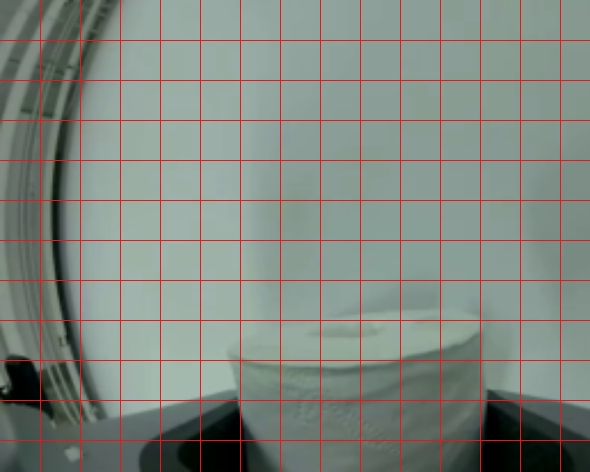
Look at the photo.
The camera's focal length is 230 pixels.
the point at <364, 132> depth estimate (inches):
7
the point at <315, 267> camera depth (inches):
8
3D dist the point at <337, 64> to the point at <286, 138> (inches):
3
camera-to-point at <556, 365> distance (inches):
4
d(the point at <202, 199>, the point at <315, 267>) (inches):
6
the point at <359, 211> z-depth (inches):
8
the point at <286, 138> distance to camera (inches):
9
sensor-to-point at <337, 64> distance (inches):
8
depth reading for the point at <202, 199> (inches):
11
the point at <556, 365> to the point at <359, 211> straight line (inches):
10
